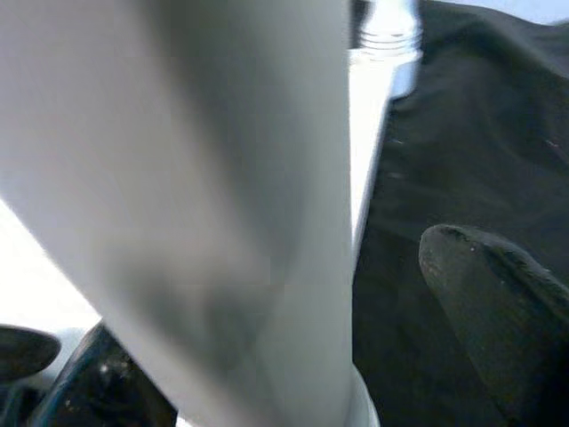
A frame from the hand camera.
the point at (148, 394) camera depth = 6.9 centimetres.
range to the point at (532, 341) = 6.7 centimetres.
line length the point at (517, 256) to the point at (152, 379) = 7.9 centimetres.
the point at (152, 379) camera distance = 7.5 centimetres.
